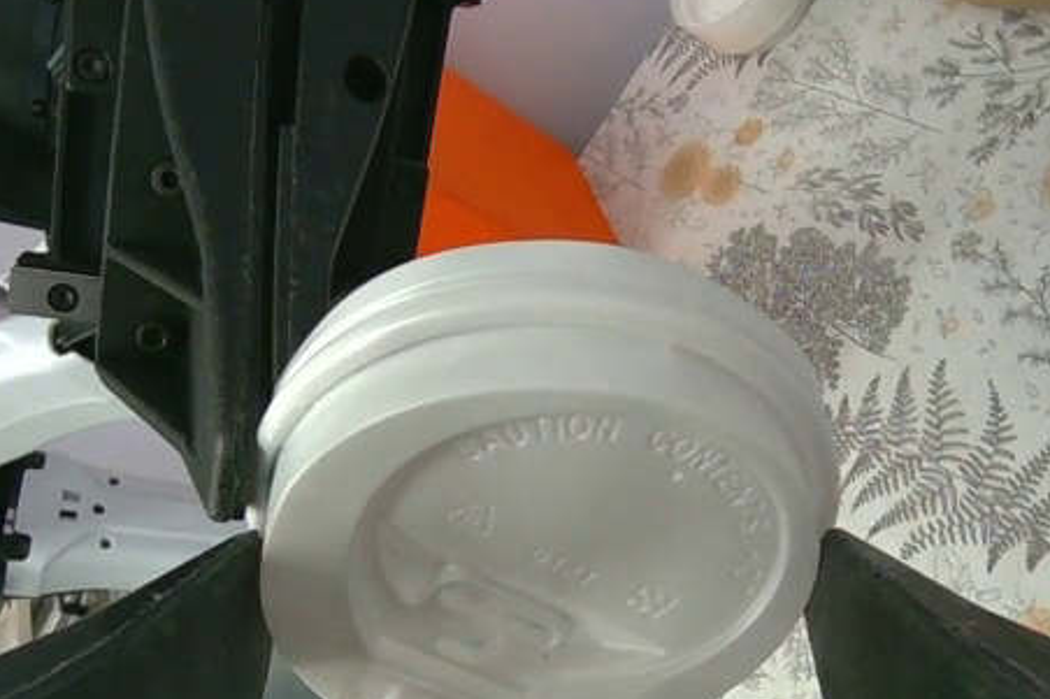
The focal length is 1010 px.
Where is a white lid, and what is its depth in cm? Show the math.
Position in the image: (547, 472)
Edges: (259, 505), (837, 505)
Size in pixels = 837 − 259 = 578 px
Physical size ≈ 7.4 cm
Distance from the camera = focal length × physical size / size in pixels = 1010 × 7.4 / 578 = 12.9 cm
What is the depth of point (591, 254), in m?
0.12
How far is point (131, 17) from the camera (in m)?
0.17
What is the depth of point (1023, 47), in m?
0.54
